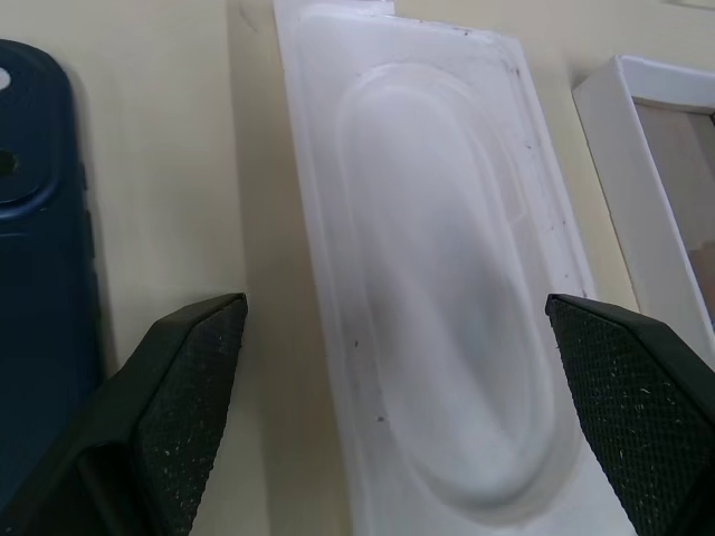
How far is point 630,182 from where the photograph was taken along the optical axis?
15.5 centimetres

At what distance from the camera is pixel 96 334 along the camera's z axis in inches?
3.53

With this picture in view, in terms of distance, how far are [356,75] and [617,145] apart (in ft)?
0.326

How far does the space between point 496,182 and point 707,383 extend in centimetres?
9.3

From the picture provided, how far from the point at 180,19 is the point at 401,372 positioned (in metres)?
0.115

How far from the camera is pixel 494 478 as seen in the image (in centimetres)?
11.0

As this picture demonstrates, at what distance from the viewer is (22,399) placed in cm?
8.0

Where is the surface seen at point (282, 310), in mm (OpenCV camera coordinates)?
(-18, 10, 105)

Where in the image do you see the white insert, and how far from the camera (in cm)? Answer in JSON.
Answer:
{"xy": [441, 290], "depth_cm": 12.2}

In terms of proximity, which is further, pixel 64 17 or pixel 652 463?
pixel 64 17

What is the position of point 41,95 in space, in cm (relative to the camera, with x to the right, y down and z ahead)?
(-7.0, -3.9, 9.6)

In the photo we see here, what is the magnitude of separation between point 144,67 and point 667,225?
0.167 metres

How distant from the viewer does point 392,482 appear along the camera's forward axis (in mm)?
99

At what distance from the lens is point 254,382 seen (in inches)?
3.86

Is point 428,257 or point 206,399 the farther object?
point 428,257

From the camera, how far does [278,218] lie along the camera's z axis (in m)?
0.114

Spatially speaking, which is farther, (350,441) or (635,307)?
(635,307)

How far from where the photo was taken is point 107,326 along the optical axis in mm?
93
